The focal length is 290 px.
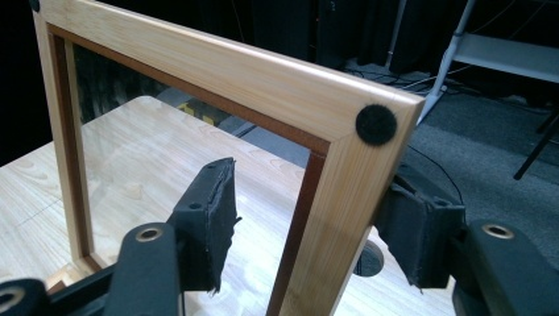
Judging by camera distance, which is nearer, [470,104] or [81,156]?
[81,156]

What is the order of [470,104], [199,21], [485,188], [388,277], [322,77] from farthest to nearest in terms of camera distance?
[470,104] → [199,21] → [485,188] → [388,277] → [322,77]

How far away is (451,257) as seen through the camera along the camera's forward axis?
69mm

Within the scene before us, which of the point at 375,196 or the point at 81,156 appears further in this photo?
the point at 81,156

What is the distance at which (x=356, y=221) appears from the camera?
0.076 metres

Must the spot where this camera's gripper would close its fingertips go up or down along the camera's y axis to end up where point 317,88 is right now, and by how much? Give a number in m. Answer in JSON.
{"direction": "up", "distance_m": 0.024}

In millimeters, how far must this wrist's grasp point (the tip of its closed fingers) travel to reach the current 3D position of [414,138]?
1546

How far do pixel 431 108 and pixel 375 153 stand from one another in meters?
1.822

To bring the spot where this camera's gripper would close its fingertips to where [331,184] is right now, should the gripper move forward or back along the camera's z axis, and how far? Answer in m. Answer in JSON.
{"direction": "back", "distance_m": 0.035}

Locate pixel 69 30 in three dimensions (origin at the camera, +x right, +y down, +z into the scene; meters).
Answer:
(-0.112, -0.068, 0.152)

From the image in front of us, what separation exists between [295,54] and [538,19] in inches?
47.13

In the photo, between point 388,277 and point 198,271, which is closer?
point 198,271

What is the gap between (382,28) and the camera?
1869mm

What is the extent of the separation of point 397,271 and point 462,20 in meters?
1.569

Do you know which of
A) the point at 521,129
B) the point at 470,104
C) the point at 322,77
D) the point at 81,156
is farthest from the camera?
the point at 470,104

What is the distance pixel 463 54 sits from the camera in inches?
60.47

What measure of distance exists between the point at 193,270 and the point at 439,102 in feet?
6.425

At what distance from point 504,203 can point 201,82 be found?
1.464 m

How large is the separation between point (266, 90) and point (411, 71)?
2.157 m

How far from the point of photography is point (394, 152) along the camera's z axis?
2.64 inches

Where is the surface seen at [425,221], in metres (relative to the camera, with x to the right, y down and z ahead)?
(0.035, 0.015, 0.069)

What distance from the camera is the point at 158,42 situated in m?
0.098

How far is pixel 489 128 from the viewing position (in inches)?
60.11

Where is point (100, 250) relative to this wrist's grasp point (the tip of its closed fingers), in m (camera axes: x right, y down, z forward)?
(-0.164, 0.075, 0.136)

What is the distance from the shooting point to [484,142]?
1449 millimetres

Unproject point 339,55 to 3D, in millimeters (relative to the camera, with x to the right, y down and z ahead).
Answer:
(388, -655, 1836)

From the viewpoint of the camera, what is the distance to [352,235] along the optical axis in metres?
0.078
